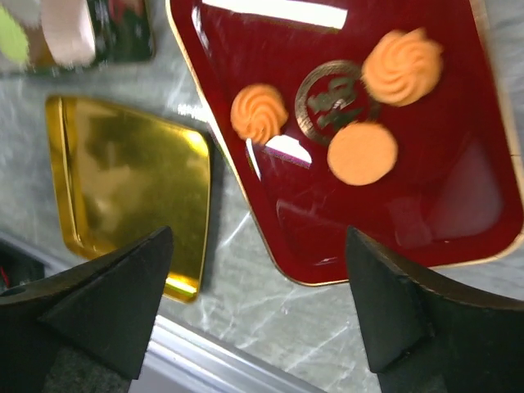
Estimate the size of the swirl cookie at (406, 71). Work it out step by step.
Real size ≈ 4.0 cm
Edges: (378, 44), (429, 92)
Apparent size = √((429 − 378)² + (92 − 44)²) = 70 px
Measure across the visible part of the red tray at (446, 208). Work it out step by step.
Real size ≈ 17.0 cm
Edges: (221, 145), (498, 105)
Apparent size = √((498 − 221)² + (145 − 105)²) = 280 px
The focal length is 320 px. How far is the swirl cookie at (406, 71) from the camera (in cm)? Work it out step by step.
Depth = focal length × real size / apparent size = 320 × 4.0 / 70 = 18.3 cm
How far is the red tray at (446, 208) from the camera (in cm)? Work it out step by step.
Depth = focal length × real size / apparent size = 320 × 17.0 / 280 = 19.4 cm
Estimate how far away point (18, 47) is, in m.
0.278
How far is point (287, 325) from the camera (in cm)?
29.7
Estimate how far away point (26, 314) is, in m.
0.062
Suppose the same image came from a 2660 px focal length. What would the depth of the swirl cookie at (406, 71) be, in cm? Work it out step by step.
Depth = focal length × real size / apparent size = 2660 × 4.0 / 70 = 152.0 cm
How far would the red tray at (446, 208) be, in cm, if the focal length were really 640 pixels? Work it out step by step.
Depth = focal length × real size / apparent size = 640 × 17.0 / 280 = 38.9 cm
